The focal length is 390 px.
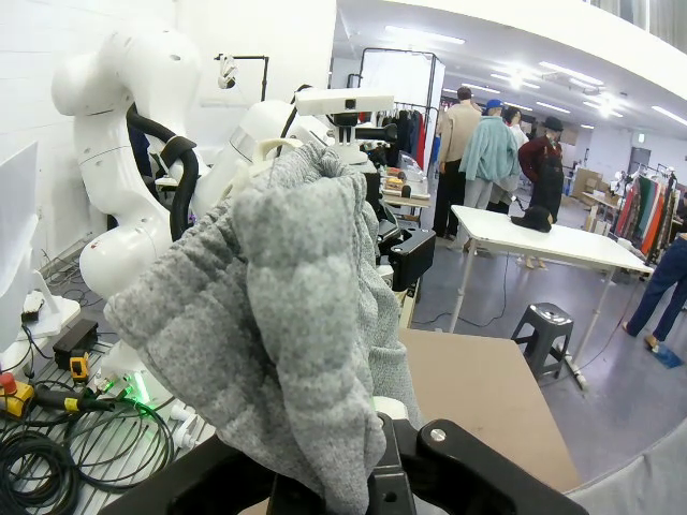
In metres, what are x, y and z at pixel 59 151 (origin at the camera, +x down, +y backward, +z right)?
(-0.919, -2.371, -2.229)

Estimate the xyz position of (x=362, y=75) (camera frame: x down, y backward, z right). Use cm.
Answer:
(-244.6, -450.4, 23.4)

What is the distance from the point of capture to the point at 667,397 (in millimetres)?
1939

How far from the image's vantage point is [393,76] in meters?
4.385

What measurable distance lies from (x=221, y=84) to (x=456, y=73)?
4671 millimetres

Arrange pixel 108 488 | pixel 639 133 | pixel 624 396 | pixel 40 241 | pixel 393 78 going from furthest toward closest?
1. pixel 639 133
2. pixel 393 78
3. pixel 40 241
4. pixel 624 396
5. pixel 108 488

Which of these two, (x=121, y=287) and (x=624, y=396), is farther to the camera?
(x=624, y=396)

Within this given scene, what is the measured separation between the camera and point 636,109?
4695 millimetres

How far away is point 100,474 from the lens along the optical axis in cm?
55.4

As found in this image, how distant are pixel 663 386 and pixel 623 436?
86.4 centimetres

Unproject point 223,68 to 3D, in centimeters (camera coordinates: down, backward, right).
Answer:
(-130.3, -220.9, -77.8)

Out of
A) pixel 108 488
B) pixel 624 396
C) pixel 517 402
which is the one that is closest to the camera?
pixel 108 488

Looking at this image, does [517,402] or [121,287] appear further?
[517,402]

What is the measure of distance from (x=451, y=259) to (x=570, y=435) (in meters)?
2.476

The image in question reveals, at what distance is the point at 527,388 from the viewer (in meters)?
0.730

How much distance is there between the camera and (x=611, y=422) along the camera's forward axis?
5.809 feet

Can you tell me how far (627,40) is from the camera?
3.051m

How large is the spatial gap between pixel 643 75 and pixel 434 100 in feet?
9.264

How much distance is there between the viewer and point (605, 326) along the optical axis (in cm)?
286.4

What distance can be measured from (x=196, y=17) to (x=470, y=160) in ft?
10.696

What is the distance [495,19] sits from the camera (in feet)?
10.906

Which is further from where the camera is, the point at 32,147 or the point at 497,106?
the point at 497,106

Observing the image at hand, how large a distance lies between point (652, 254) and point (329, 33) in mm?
4542
